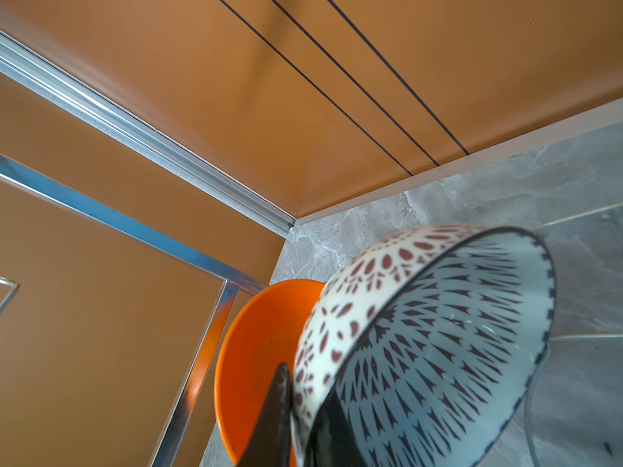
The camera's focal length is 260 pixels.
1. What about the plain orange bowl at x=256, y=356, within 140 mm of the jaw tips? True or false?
True.
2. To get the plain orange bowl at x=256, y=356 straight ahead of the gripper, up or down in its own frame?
Down.
